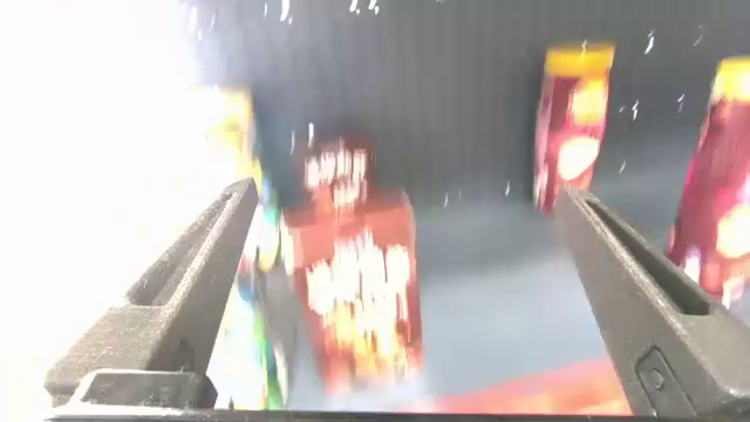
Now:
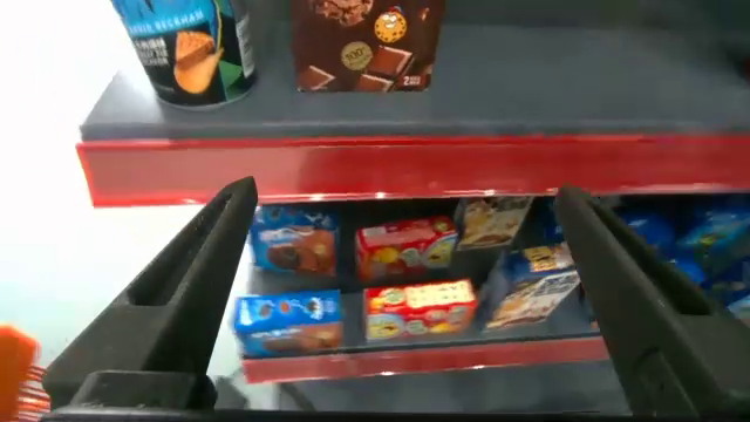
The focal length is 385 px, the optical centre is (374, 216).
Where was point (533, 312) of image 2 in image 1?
out of view
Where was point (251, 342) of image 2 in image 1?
out of view
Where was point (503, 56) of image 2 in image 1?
[469, 314]
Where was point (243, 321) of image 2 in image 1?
out of view
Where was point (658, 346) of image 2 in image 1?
on the gripper
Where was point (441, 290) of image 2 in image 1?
out of view
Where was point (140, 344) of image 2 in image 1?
on the gripper
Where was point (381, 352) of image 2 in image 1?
out of view
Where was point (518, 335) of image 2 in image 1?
out of view
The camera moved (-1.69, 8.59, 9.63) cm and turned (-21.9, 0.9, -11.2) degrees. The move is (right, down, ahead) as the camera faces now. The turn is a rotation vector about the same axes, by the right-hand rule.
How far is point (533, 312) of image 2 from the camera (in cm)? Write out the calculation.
Match in image 1: out of view, so can't triangulate
Depth ~ 54.4 cm
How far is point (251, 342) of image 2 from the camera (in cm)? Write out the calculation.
Match in image 1: out of view, so can't triangulate
Depth ~ 50.0 cm
